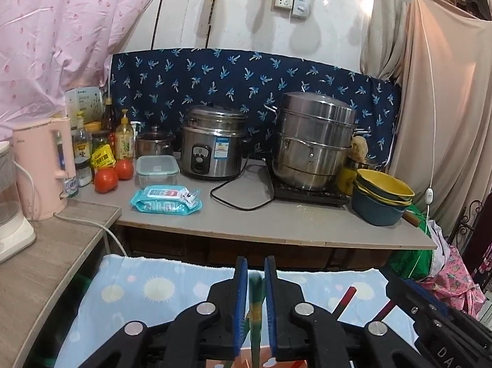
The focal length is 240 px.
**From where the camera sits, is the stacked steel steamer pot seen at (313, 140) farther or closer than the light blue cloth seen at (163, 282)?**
farther

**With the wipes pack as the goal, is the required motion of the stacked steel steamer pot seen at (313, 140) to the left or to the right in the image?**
left

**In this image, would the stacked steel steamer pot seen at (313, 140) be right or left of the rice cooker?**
right

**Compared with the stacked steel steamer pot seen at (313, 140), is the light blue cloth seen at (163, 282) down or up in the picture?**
down

